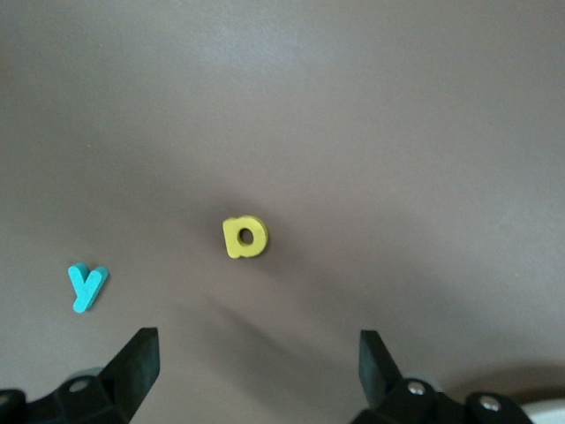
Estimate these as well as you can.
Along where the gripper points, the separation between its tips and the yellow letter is 5 centimeters.
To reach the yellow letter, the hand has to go left.
